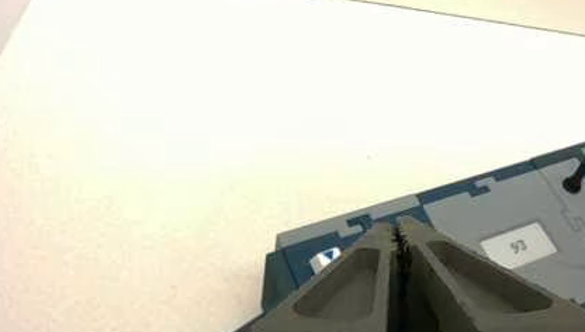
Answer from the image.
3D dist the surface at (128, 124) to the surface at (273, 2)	8.3 inches
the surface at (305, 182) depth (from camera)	20.1 inches
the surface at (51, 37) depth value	23.0 inches
